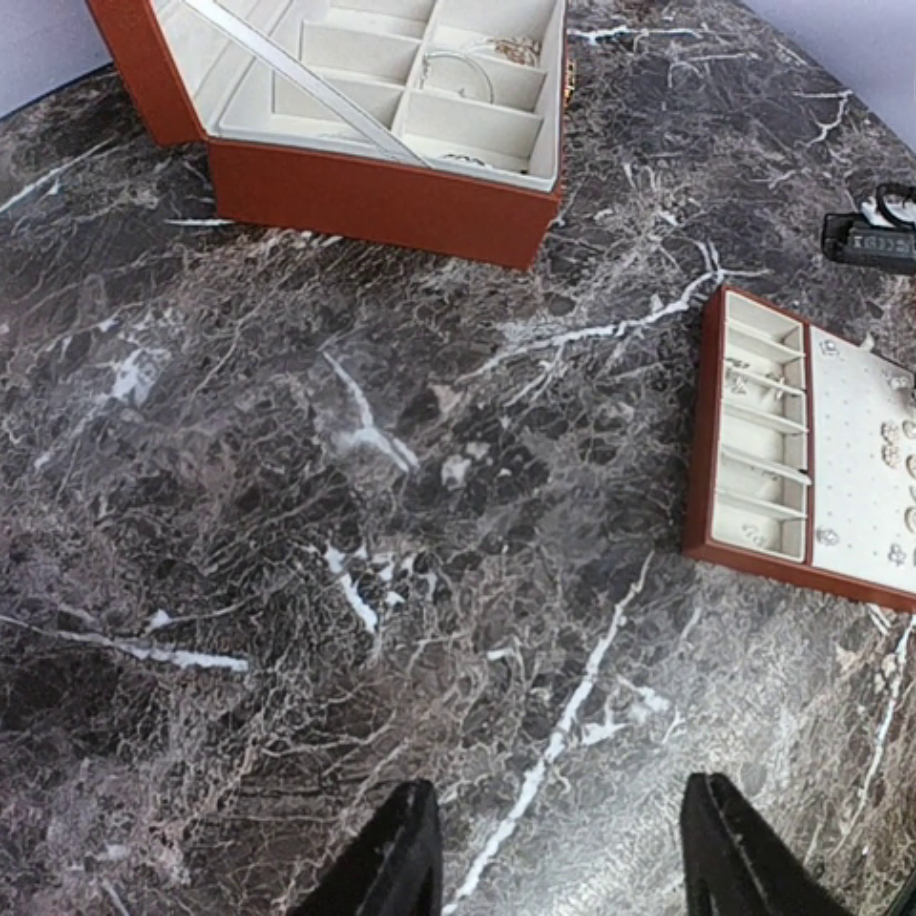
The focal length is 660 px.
Operator: To close the sideways distance to the jewelry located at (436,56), should the arm shift right or left as seen by the wrist camera?
A. right
B. left
Robot: B
Operator: Seen from the wrist camera, if the arm fetches the jewelry and brings it back to the gripper's starting point, is the trip back a move to the left?
A. no
B. yes
Robot: A
